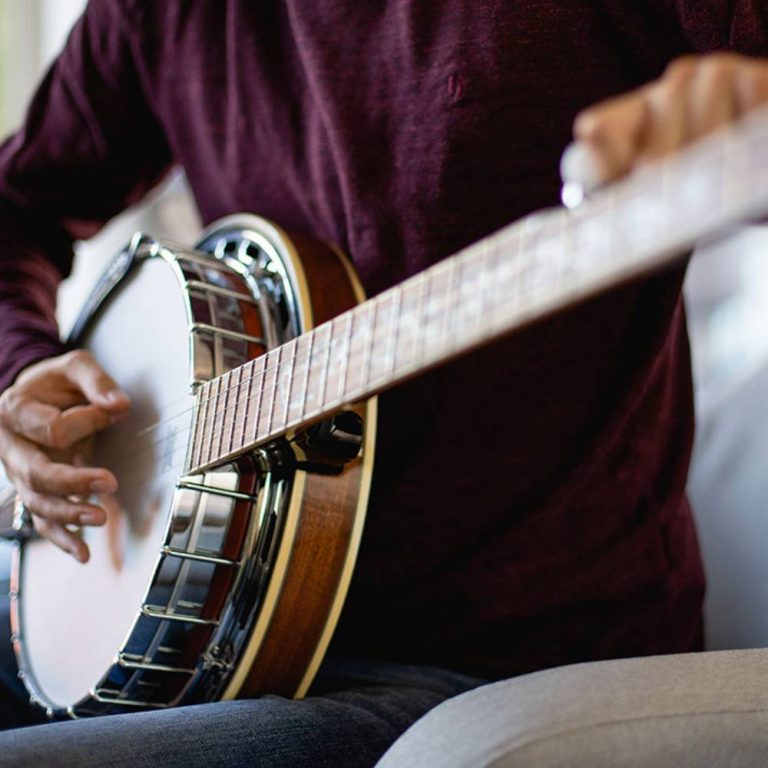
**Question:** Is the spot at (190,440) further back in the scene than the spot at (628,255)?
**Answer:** Yep.

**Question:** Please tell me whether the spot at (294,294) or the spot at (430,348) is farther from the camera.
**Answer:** spot at (294,294)

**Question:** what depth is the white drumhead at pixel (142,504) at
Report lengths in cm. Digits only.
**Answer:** 99

